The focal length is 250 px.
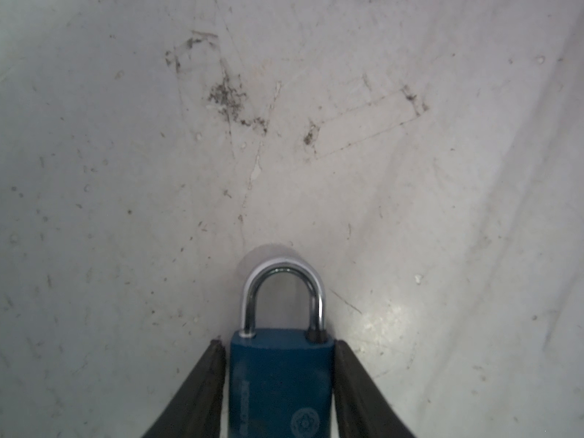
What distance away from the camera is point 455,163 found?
4.06 inches

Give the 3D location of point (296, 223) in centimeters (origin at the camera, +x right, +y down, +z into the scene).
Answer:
(0.1, 0.2, 10.0)

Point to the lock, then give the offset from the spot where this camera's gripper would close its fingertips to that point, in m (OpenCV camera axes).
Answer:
(280,382), offset (0.001, 0.003, -0.010)

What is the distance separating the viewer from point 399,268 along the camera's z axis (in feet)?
0.334

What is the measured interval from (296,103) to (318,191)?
0.112 ft

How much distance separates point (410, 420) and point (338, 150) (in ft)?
0.347

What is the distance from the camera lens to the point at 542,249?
10.5cm

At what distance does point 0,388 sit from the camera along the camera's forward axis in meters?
0.093

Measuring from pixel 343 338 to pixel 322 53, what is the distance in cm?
10.8

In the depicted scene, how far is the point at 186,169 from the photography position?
0.318 ft

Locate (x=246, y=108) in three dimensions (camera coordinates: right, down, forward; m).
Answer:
(-0.019, -0.042, 0.098)

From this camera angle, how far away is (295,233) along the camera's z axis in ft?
0.327

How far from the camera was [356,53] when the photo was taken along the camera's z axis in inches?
3.96

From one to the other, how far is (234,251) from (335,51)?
0.086 meters

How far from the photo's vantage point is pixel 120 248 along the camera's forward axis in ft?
0.314
